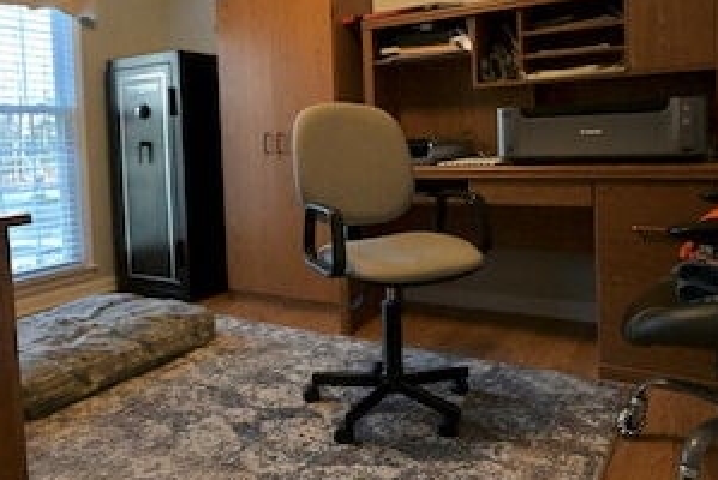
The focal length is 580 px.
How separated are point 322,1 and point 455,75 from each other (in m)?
0.74

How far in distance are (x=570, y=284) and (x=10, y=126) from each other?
3.01m

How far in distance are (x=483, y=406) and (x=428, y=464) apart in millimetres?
386

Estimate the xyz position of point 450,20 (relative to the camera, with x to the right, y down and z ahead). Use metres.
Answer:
(0.41, -1.00, 2.52)

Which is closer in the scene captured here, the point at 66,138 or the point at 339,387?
the point at 339,387

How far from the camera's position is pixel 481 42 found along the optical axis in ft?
8.21

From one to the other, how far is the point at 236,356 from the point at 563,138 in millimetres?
1583

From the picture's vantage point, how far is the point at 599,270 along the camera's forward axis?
212 centimetres

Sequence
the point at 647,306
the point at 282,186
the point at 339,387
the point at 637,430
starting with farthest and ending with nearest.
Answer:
1. the point at 282,186
2. the point at 339,387
3. the point at 637,430
4. the point at 647,306

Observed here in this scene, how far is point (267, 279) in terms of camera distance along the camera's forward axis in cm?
315

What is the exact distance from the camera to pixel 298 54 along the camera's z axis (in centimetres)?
277

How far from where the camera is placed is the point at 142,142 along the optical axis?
3322 millimetres

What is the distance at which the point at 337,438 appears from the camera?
1816mm

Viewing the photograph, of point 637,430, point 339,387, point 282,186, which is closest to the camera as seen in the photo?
point 637,430

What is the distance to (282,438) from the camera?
1857 millimetres

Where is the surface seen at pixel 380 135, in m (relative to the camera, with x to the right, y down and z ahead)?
(0.08, -0.41, 2.19)

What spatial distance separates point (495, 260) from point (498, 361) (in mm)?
703

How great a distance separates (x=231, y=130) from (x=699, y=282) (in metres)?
2.34

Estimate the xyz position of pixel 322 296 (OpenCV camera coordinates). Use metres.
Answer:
(-0.19, 0.26, 2.98)

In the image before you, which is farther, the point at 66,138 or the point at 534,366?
the point at 66,138

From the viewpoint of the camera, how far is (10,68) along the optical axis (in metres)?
3.00

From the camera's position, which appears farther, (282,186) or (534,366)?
(282,186)

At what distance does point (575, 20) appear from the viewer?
2.30 meters
